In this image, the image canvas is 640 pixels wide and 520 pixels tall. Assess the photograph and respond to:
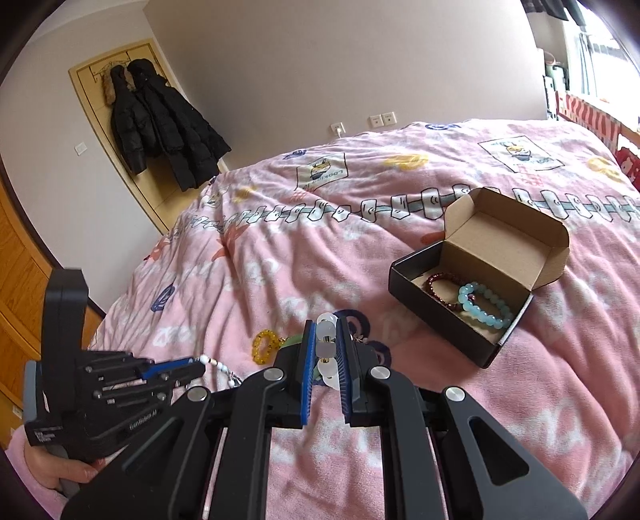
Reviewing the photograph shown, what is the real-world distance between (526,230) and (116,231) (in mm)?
2079

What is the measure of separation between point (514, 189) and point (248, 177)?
932 mm

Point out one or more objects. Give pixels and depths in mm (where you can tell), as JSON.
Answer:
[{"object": "open box", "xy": [472, 288], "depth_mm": 252}, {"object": "white bead bracelet", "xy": [326, 339]}]

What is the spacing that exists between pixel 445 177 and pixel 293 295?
346 millimetres

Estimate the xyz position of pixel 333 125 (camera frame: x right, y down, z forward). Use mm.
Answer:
(78, -1018, 1607)

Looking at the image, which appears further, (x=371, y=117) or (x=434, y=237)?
(x=371, y=117)

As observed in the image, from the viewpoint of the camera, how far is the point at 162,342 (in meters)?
0.403

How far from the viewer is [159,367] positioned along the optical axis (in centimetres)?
16.4

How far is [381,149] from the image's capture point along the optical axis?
0.622m

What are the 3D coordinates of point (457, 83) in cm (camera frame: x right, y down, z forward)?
(84.9, -113.6, 105.9)

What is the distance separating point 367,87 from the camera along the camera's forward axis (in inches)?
51.71

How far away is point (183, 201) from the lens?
1.753m

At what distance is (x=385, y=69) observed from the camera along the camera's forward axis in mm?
1179

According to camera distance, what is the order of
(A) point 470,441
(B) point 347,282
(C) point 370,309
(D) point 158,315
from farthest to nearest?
(D) point 158,315 > (B) point 347,282 > (C) point 370,309 > (A) point 470,441

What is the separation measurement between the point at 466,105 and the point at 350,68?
0.798 m

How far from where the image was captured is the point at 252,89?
1531 millimetres

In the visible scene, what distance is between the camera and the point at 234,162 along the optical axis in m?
2.104
